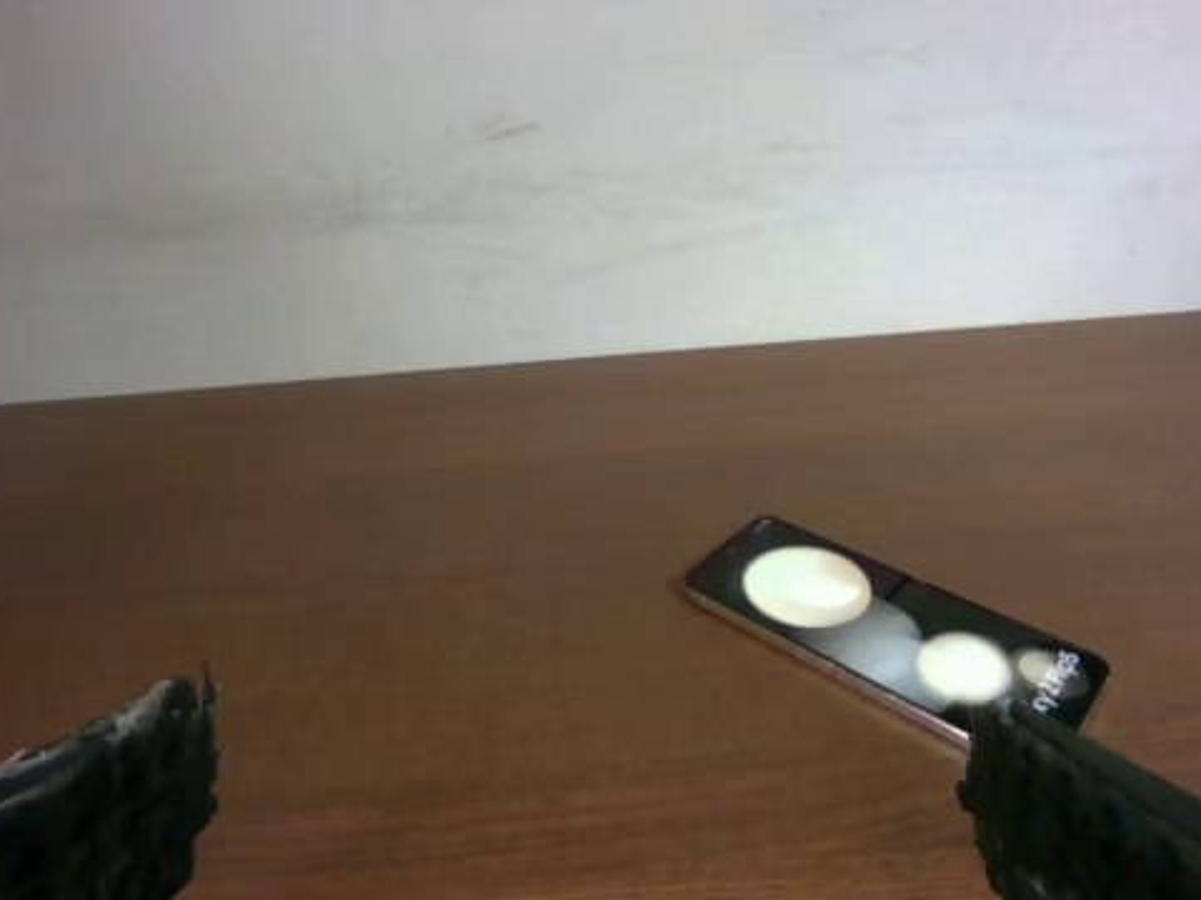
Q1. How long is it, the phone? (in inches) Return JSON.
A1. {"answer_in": 6.5}

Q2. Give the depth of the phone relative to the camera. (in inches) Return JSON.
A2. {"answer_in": 13.5}

